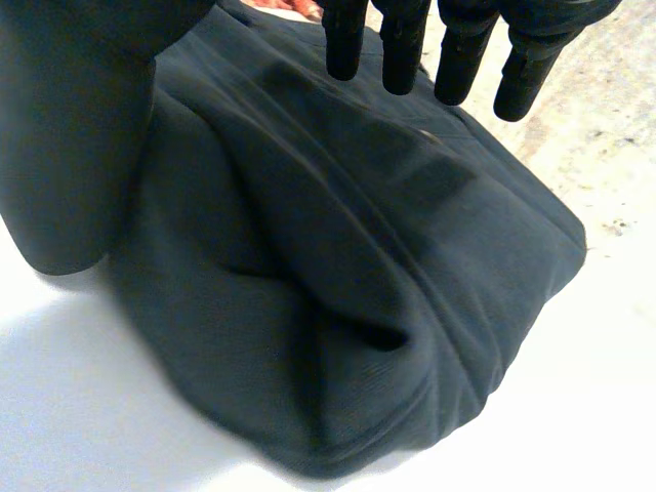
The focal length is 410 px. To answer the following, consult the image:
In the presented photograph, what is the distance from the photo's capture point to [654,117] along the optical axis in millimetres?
542

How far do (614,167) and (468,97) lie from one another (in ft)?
0.802

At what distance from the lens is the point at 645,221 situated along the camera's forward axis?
555mm

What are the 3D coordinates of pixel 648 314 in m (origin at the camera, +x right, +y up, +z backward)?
(0.455, -0.100, -0.562)

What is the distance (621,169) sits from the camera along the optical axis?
0.566 metres

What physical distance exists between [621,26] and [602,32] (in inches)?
0.86

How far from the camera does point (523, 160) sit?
638 mm

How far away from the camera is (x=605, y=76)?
0.569 m

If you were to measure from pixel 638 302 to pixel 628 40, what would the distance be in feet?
1.198

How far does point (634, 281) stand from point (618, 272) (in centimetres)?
2.3

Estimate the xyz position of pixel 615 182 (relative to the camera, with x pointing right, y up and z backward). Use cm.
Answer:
(41.6, 8.5, -57.1)

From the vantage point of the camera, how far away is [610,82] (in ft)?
1.857

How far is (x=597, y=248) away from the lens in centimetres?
59.0

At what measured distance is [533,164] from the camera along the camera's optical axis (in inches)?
24.87

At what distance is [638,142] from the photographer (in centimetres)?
55.3

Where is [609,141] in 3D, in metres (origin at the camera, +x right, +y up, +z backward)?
(0.408, 0.144, -0.572)
